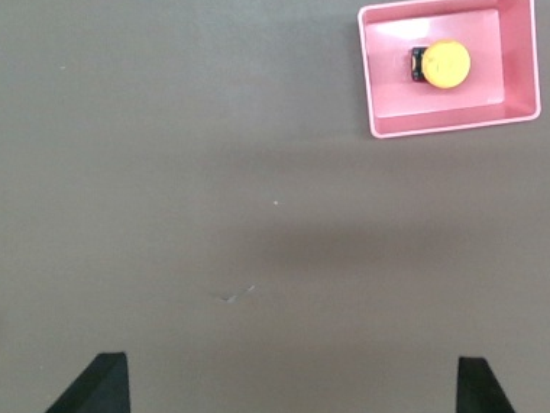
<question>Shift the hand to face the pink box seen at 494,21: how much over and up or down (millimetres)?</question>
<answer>Right 163mm, up 154mm</answer>
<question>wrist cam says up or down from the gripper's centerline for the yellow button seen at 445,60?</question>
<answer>Up</answer>
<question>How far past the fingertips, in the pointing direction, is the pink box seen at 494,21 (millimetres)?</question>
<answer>376mm</answer>
